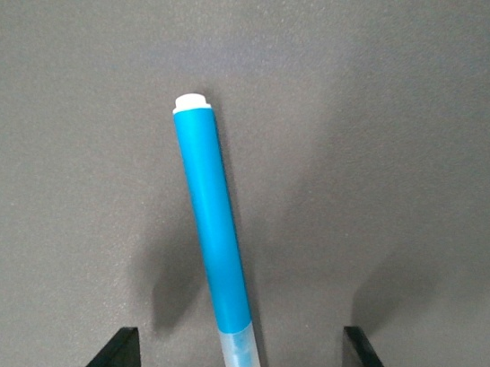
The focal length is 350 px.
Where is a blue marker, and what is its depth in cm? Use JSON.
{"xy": [194, 116], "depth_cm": 12.9}
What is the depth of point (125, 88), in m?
0.14
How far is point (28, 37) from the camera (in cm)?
14.0
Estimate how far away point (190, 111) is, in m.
0.13
